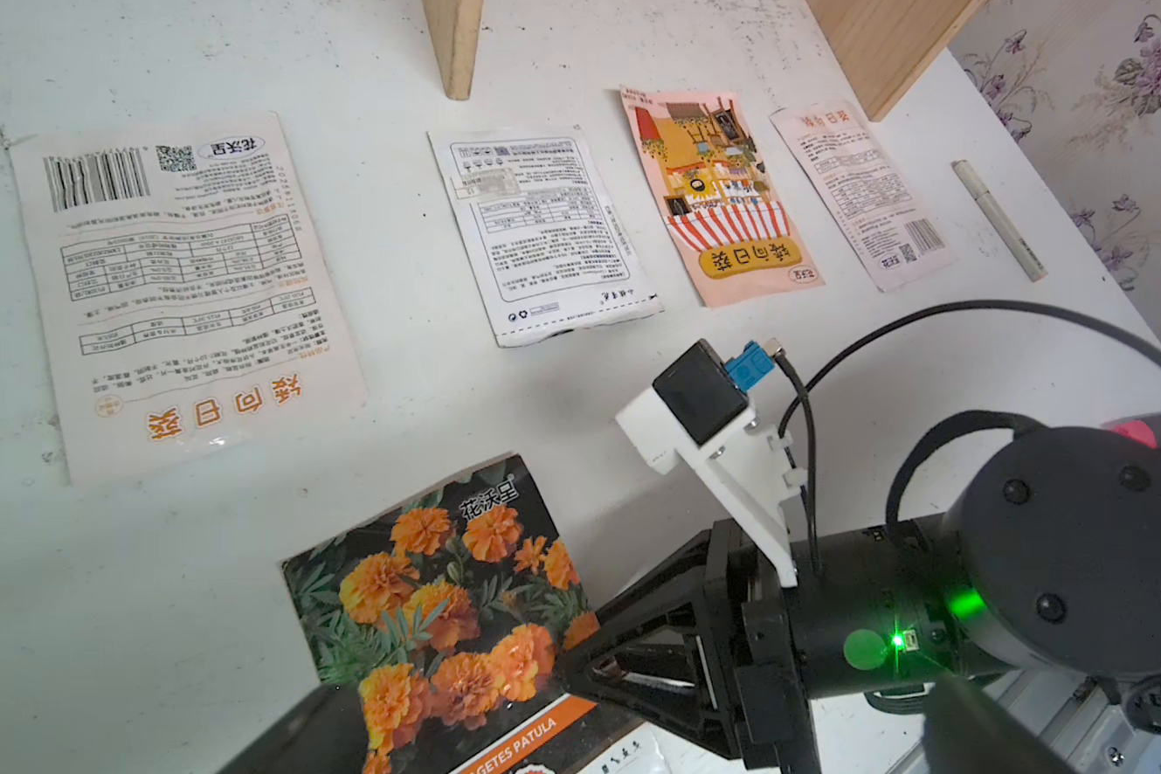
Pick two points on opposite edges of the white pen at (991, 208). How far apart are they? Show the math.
Physical size ≈ 13.1 cm
Edges: (958, 160), (1040, 278)
Size in pixels = √((1040 - 958)² + (278 - 160)²) = 144 px
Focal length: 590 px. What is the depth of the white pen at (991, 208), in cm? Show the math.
Distance from the camera = focal length × physical size / size in pixels = 590 × 13.1 / 144 = 53.7 cm
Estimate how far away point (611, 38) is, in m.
0.465
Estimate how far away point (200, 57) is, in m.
0.329
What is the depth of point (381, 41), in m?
0.380
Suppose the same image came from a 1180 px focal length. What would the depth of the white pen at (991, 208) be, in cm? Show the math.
Distance from the camera = focal length × physical size / size in pixels = 1180 × 13.1 / 144 = 107.3 cm
